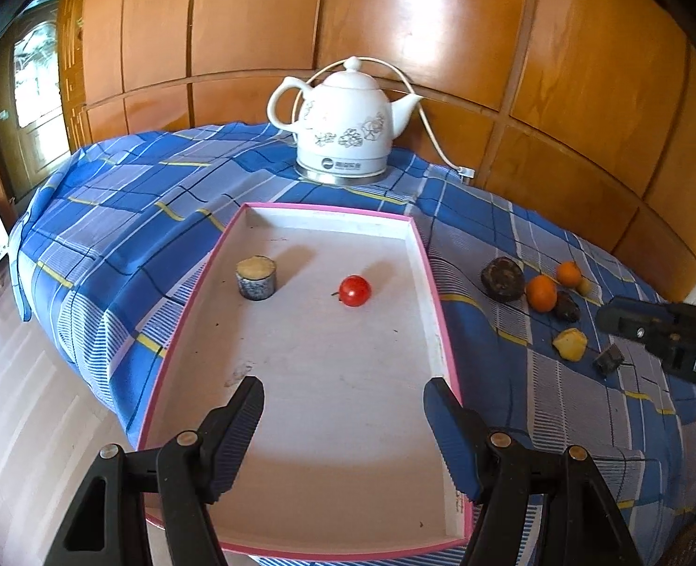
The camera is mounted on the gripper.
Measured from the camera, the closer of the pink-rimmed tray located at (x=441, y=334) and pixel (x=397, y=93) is the pink-rimmed tray located at (x=441, y=334).
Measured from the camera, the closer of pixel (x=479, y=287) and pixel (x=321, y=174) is pixel (x=479, y=287).
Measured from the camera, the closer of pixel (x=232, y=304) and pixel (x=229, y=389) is pixel (x=229, y=389).
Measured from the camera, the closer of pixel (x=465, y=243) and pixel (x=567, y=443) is pixel (x=567, y=443).
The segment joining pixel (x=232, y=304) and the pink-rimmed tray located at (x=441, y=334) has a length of 16.9 cm.
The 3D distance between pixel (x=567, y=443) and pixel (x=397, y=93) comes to 60.3 cm.
